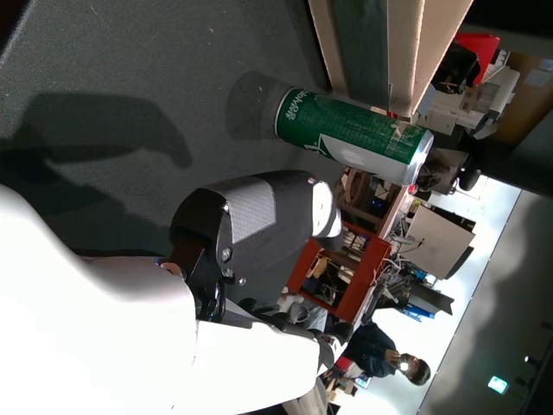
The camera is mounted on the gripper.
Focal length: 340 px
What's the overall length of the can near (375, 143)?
12.9 cm

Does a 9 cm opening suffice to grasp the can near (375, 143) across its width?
yes

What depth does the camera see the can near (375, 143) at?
26.7 cm

